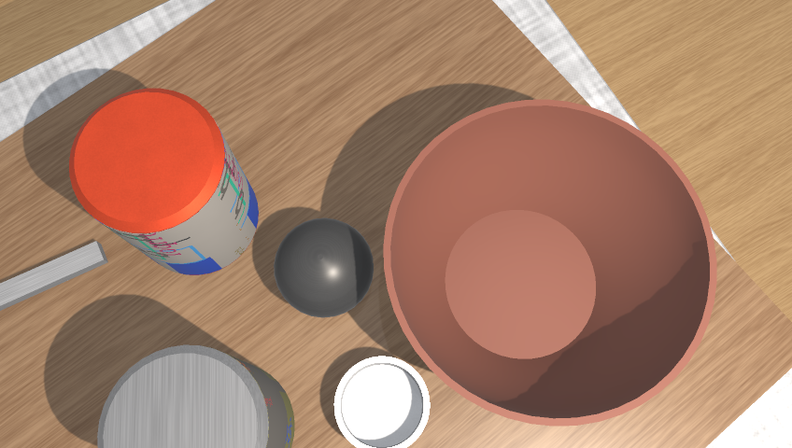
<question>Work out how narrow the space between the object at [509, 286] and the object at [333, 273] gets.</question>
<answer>2.0 centimeters</answer>
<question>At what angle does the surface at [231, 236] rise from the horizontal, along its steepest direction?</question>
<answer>90°</answer>
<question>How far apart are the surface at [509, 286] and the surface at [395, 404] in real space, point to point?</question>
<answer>9.7 centimeters</answer>
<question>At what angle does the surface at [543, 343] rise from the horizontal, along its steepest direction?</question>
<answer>0°</answer>
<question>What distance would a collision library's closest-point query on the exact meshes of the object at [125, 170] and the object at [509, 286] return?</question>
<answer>8.1 centimeters</answer>
